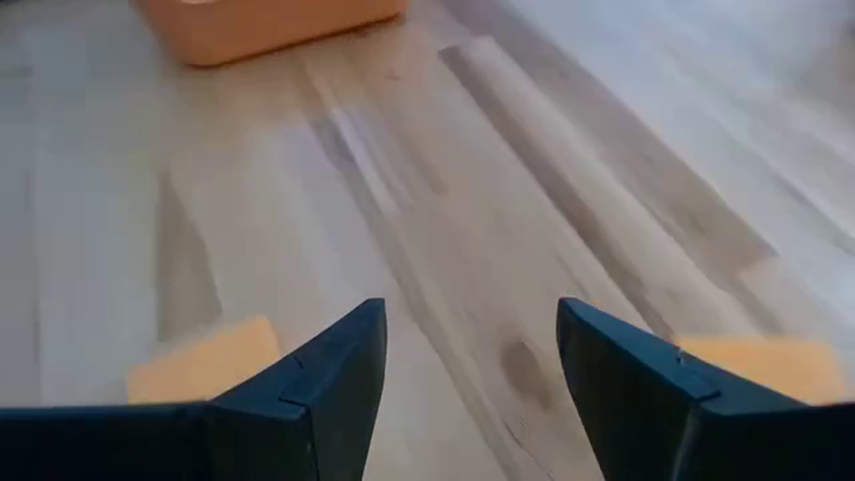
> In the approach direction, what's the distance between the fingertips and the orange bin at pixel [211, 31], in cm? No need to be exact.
~21 cm
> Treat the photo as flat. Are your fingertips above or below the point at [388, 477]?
above
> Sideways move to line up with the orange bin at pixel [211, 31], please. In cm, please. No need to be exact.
16 cm to the left
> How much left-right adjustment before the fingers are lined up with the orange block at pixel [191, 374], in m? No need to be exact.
0.12 m to the left
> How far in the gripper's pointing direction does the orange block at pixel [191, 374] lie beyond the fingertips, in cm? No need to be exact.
~6 cm
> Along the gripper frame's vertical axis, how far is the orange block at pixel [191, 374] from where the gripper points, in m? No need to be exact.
0.06 m down
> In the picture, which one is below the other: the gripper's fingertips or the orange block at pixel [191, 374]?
the orange block at pixel [191, 374]
